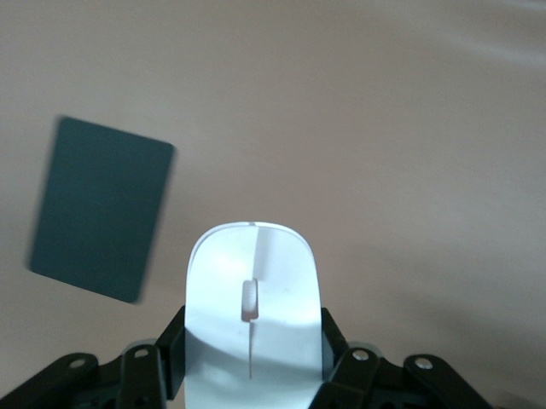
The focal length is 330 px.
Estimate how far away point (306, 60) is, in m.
0.38
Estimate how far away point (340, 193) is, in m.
0.39
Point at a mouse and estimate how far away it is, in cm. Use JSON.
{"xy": [252, 324], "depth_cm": 12.6}
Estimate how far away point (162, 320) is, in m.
0.41
